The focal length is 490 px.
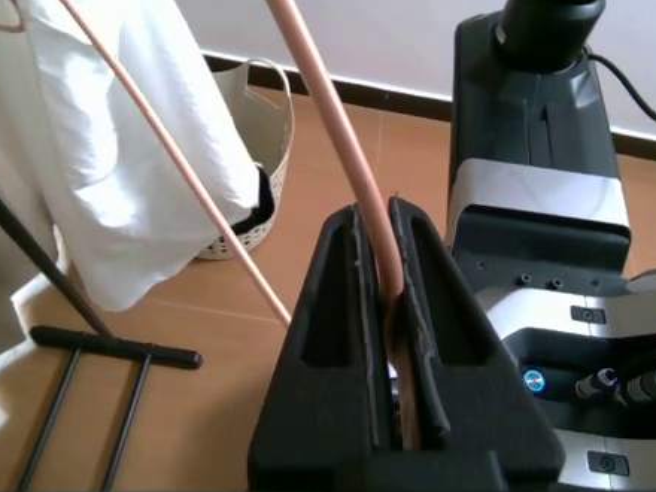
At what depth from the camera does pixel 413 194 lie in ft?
4.978

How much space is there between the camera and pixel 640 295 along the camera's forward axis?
0.368 meters

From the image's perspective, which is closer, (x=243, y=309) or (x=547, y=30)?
(x=547, y=30)

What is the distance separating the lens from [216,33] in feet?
5.009

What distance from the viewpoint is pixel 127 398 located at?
1139 mm

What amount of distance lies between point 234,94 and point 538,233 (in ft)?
3.377

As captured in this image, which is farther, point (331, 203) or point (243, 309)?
point (331, 203)

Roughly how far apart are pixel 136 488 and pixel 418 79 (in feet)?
4.525

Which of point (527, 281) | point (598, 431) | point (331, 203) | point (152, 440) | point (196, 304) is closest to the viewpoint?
point (598, 431)

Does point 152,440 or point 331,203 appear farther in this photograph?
point 331,203

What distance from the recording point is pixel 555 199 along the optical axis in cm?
41.6

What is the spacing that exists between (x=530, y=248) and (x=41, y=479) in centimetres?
111.3

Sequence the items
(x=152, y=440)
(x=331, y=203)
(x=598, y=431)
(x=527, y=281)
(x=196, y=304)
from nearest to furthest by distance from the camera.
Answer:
(x=598, y=431) → (x=527, y=281) → (x=152, y=440) → (x=196, y=304) → (x=331, y=203)

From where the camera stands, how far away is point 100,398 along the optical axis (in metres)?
1.133

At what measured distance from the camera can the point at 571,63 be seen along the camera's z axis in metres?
0.478

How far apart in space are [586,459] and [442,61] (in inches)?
55.38

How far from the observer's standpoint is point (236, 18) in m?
1.477

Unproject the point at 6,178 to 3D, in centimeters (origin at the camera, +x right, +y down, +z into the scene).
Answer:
(-67.7, -14.4, 104.0)

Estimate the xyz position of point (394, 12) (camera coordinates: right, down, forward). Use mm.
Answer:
(192, -673, 1393)

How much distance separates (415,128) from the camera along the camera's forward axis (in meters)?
1.668

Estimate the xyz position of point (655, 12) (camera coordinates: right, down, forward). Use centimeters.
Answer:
(91.0, -64.9, 132.0)

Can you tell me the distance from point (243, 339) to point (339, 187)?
0.550 meters

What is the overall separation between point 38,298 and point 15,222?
0.646 metres
